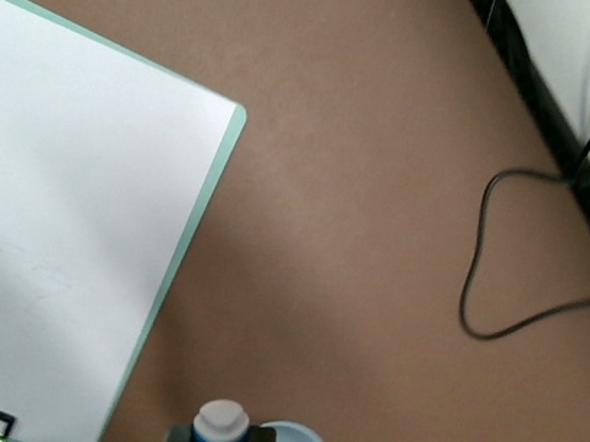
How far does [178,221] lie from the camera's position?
40.5 cm

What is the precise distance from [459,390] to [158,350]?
0.24 metres

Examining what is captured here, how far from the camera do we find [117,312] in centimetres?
40.5

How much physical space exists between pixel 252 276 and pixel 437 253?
142 mm

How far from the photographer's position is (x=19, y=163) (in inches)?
15.25

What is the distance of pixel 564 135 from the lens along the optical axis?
44.3cm

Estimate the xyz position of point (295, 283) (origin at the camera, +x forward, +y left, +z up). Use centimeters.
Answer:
(42.2, 0.0, -4.8)

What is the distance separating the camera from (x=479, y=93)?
0.43 metres

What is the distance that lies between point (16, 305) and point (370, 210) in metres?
0.27

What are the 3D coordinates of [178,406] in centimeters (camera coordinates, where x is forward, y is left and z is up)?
(41.9, 9.0, -14.4)

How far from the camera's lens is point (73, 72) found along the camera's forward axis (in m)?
0.39

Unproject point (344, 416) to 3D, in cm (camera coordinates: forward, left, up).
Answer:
(43.6, -3.9, -15.5)

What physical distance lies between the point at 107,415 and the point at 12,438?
7.6 centimetres

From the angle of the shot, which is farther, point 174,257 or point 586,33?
point 586,33

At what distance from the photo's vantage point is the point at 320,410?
0.43m

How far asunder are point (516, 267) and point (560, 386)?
4.23 inches

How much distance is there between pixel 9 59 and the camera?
0.38 metres

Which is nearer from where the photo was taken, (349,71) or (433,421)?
(349,71)

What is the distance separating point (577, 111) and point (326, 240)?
216 mm

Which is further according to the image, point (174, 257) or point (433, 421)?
point (433, 421)

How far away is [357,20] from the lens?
16.14 inches
